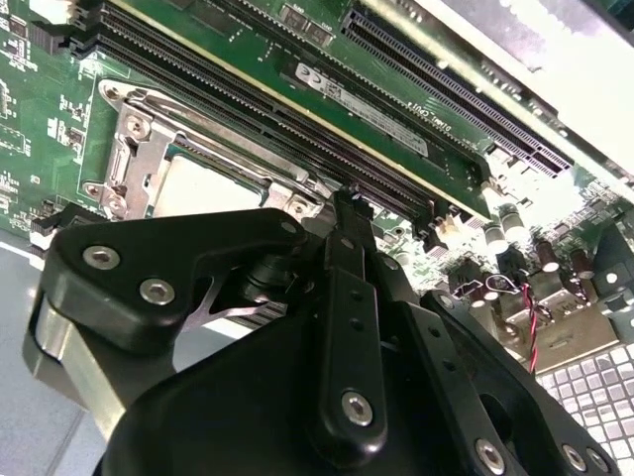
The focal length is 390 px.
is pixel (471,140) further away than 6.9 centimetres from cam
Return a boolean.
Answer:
True
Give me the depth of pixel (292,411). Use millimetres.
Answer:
67 millimetres.
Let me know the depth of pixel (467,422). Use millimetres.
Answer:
70 millimetres.
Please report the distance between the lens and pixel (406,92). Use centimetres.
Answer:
13.0 centimetres.
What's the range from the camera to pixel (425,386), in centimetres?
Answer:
7.8 centimetres.
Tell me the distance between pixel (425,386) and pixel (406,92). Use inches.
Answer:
3.7 inches.
